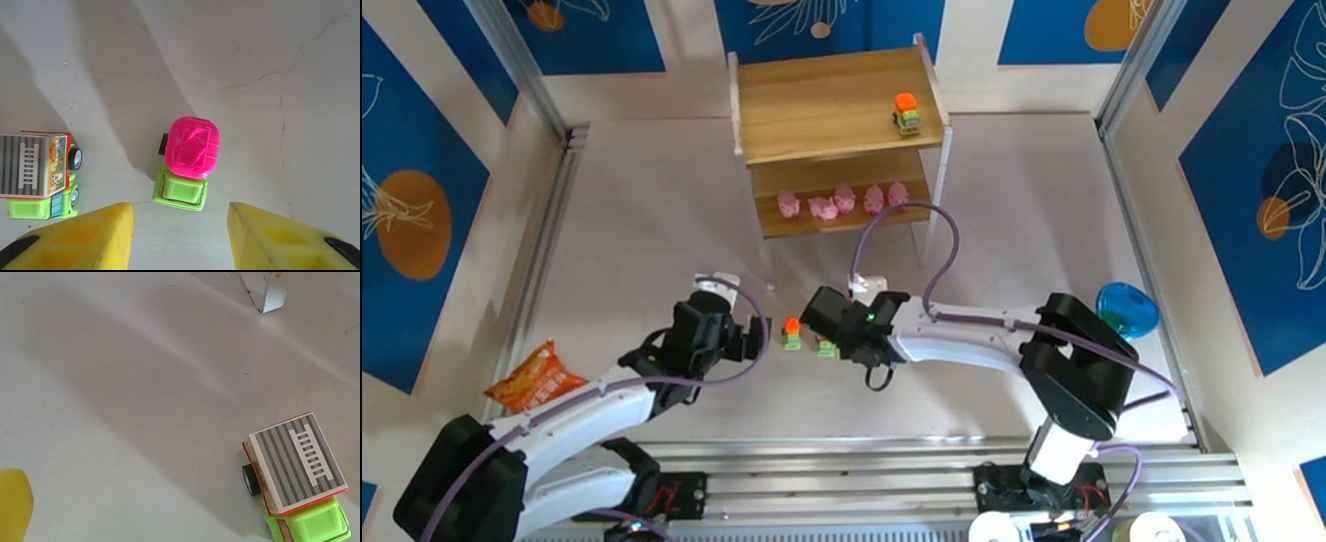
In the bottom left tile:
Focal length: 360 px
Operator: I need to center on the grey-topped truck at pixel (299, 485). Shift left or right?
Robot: Right
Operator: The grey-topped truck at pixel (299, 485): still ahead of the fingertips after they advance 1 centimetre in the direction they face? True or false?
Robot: True
